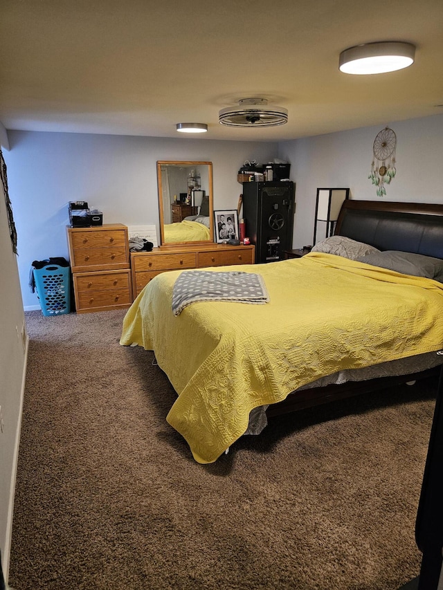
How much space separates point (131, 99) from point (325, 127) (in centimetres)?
231

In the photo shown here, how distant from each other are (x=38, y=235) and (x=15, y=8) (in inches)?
147

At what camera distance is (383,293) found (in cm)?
287

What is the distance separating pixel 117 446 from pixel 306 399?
3.92 ft

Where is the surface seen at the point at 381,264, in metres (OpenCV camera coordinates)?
(1.41, -0.27, 3.46)

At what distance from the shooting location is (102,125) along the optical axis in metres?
3.93

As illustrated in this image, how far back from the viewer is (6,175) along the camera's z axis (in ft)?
13.0

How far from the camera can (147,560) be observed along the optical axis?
1.61m

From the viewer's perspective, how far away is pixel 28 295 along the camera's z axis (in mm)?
4758

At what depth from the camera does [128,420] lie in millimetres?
2562

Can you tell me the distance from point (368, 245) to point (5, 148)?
13.0 feet

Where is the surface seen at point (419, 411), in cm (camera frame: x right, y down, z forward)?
(136, 80, 268)

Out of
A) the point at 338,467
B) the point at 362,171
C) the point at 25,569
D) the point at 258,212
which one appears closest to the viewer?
the point at 25,569

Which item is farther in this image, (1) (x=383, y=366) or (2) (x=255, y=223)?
(2) (x=255, y=223)

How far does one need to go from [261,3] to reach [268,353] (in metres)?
1.56

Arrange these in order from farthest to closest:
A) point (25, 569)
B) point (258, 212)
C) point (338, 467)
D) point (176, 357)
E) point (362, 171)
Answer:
point (258, 212)
point (362, 171)
point (176, 357)
point (338, 467)
point (25, 569)

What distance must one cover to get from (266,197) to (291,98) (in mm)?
2613

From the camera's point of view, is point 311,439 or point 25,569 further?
point 311,439

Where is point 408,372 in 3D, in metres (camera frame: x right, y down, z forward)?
(1.32, 0.55, 2.77)

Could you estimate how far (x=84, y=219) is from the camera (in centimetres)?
450

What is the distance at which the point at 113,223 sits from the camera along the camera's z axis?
16.5 ft

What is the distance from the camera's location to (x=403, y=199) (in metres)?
3.86

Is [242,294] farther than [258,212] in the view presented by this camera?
No
